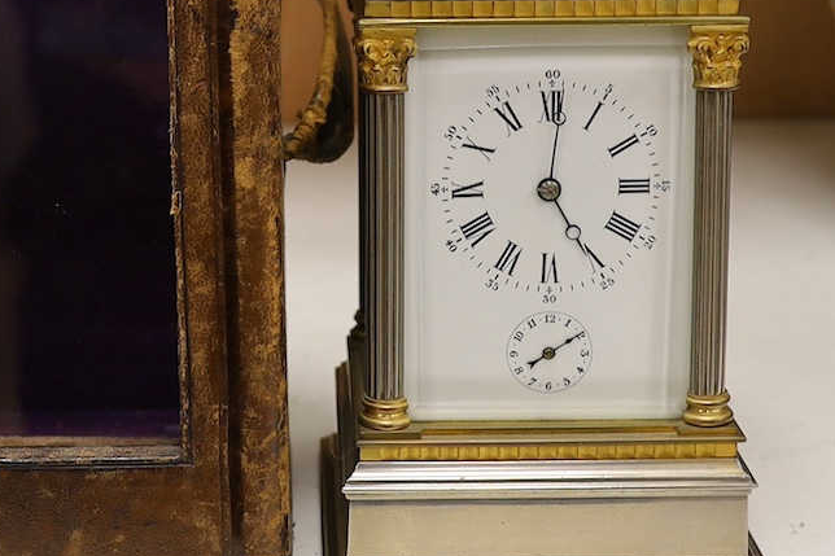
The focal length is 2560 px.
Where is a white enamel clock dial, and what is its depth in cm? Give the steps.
Location: (546, 222)
Edges: (542, 414), (556, 26)
Apparent size = √((556 − 542)² + (414 − 26)²) = 388 px
True size ≈ 9.4 cm
Distance from the camera = focal length × true size ÷ apparent size = 2560 × 9.4 ÷ 388 = 62.0 cm
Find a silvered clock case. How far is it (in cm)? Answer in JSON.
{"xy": [573, 230], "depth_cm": 62.2}
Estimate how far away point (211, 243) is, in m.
0.61
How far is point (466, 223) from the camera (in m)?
0.62
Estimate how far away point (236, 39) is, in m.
0.60
